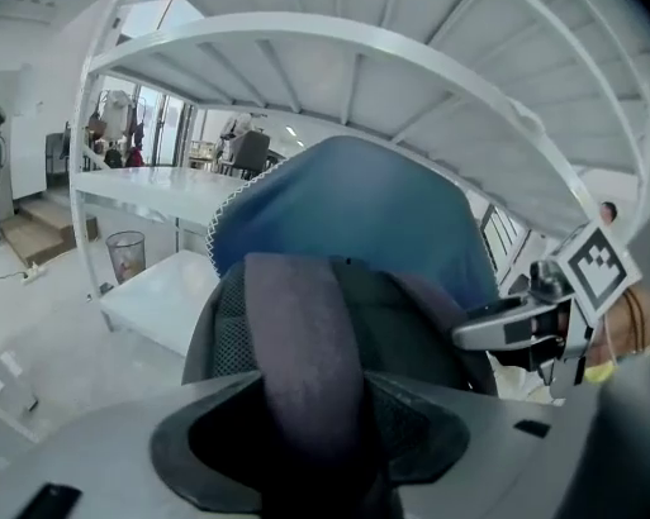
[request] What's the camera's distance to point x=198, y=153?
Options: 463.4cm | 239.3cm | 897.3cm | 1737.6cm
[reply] 463.4cm
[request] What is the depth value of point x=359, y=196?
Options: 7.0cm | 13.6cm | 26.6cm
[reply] 26.6cm
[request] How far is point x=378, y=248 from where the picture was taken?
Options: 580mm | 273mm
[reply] 273mm
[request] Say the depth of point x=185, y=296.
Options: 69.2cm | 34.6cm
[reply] 69.2cm
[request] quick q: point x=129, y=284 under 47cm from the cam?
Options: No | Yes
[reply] No
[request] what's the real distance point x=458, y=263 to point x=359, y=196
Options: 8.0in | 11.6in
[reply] 8.0in
